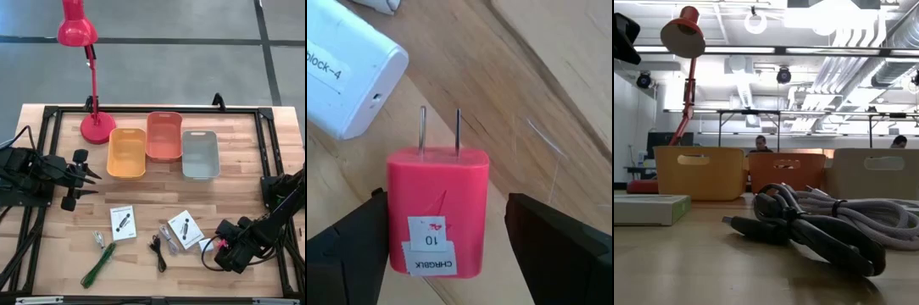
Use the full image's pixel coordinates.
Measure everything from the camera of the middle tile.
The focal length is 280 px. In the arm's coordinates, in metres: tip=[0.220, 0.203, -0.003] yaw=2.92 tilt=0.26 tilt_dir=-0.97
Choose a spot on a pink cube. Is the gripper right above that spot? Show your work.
Pink cube: pixel (438, 211)
Spot straight below the gripper: (452, 200)
Gap right in the picture ≈ -0.003 m
Gap up in the picture ≈ 0.003 m
Picture right, in the arm's axes = (cos(yaw), sin(yaw)) = (cos(2.92), sin(2.92)) = (-0.976, 0.220)
Picture up, in the arm's axes = (-sin(yaw), cos(yaw)) = (-0.220, -0.976)
Move = gap right · picture right + gap up · picture up = -0.003 · (-0.976, 0.220) + 0.003 · (-0.220, -0.976) = (0.002, -0.004) m
Goal = tip + move = (0.220, 0.203) + (0.002, -0.004) = (0.222, 0.199) m
Distance to move = √(0.002² + (-0.004)²) = 0.004 m
Lined up (within 0.02 m)? 0.004 < 0.02, so yes
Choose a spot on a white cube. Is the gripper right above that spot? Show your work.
White cube: pixel (324, 72)
Spot straight below the gripper: (452, 200)
Gap right in the picture ≈ -0.039 m
Gap up in the picture ≈ 0.048 m
Picture right, in the arm's axes = (cos(yaw), sin(yaw)) = (cos(2.92), sin(2.92)) = (-0.976, 0.220)
Picture up, in the arm's axes = (-sin(yaw), cos(yaw)) = (-0.220, -0.976)
Move = gap right · picture right + gap up · picture up = -0.039 · (-0.976, 0.220) + 0.048 · (-0.220, -0.976) = (0.028, -0.055) m
Goal = tip + move = (0.220, 0.203) + (0.028, -0.055) = (0.248, 0.148) m
Distance to move = √(0.028² + (-0.055)²) = 0.062 m
Lined up (within 0.02 m)? 0.062 ≥ 0.02, so no
